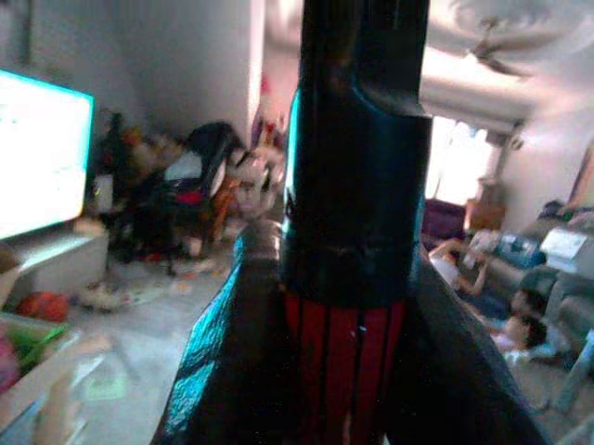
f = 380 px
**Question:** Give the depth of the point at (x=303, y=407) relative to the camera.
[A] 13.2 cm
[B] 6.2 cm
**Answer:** B

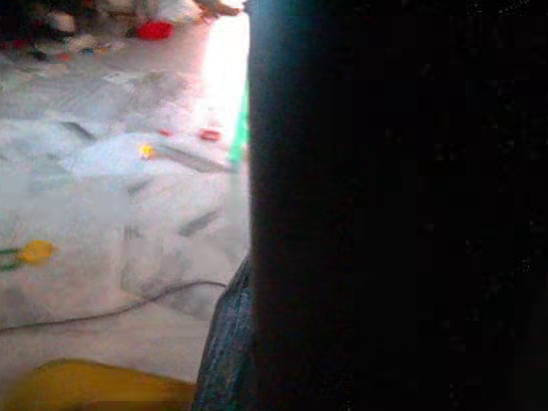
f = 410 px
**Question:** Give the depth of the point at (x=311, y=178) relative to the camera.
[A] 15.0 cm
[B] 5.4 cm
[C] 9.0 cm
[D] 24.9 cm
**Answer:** B

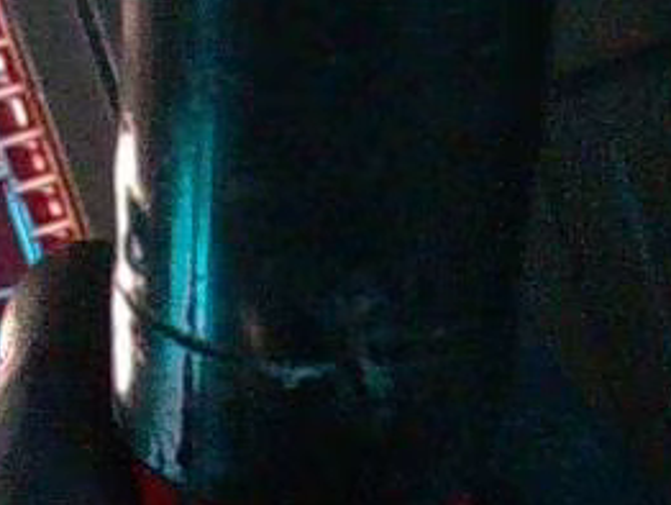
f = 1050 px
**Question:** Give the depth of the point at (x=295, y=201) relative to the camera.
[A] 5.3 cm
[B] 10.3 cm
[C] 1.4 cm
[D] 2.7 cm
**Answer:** A

